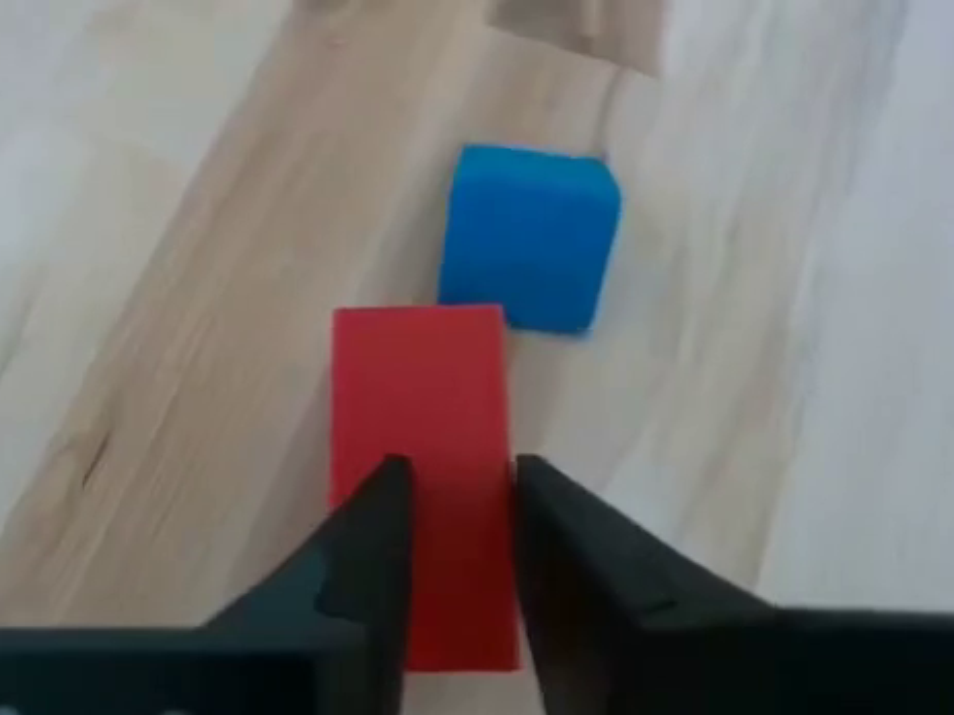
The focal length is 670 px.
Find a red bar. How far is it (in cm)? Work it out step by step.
Pixel: (421, 474)
Edges: (413, 305), (428, 671)
Apparent span = √((428 − 413)² + (671 − 305)²) = 366 px
Physical span ≈ 5.0 cm
Depth = focal length × physical span / apparent span = 670 × 5.0 / 366 = 9.2 cm
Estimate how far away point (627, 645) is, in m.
0.065
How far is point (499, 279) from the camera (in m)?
0.104
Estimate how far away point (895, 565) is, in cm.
9.6
